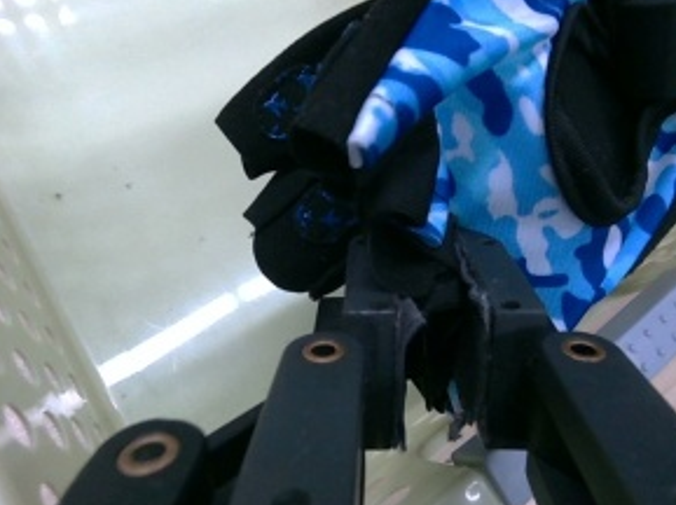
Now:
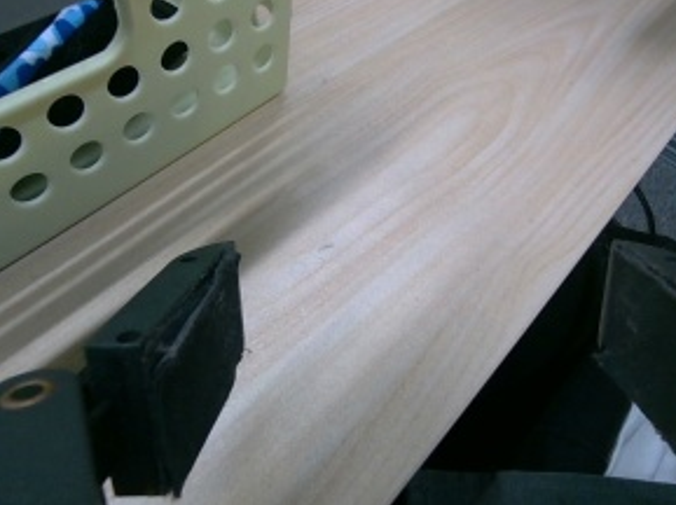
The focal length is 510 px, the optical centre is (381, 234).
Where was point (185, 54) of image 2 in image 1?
hidden
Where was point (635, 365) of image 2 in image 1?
on the gripper
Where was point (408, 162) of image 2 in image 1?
out of view
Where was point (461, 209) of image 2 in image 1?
out of view
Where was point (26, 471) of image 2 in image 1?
on the gripper
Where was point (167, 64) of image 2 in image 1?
hidden
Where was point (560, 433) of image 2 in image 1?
out of view
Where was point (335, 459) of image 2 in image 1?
out of view
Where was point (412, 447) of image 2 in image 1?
out of view
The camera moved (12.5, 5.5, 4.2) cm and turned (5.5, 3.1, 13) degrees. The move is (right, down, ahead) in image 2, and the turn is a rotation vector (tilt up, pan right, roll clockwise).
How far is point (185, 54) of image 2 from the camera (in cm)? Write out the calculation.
Same point in image 1: hidden, so can't triangulate
Depth: about 13.3 cm
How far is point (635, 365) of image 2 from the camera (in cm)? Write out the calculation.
Same point in image 1: it moves with the camera, so can't triangulate
Depth: about 8.4 cm
